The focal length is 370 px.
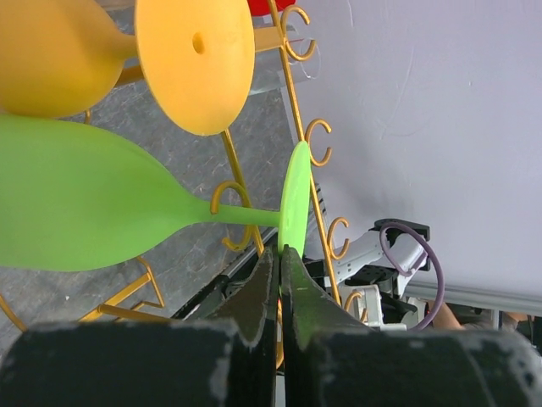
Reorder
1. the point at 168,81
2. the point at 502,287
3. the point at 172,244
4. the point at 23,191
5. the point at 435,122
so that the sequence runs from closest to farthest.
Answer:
the point at 168,81
the point at 23,191
the point at 172,244
the point at 435,122
the point at 502,287

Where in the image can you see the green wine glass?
(47,209)

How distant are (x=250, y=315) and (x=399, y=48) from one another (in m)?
0.728

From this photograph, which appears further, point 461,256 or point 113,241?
point 461,256

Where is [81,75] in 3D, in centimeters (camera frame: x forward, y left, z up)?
(17.1, 8.7, 5.8)

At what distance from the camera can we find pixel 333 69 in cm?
76.8

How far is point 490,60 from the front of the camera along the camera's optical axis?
0.618m

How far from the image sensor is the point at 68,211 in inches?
6.73

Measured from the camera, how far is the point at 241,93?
179 mm

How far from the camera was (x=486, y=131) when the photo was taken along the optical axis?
0.676 meters

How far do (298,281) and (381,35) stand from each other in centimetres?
71.0

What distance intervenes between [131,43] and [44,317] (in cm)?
37.7

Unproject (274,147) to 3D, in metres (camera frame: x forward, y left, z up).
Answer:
(0.788, -0.009, 0.119)

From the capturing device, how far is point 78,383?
0.031m

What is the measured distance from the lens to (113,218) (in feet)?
0.570

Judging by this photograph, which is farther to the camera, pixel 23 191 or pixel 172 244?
pixel 172 244

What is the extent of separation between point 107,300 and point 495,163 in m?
0.714

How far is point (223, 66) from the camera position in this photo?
0.167 metres
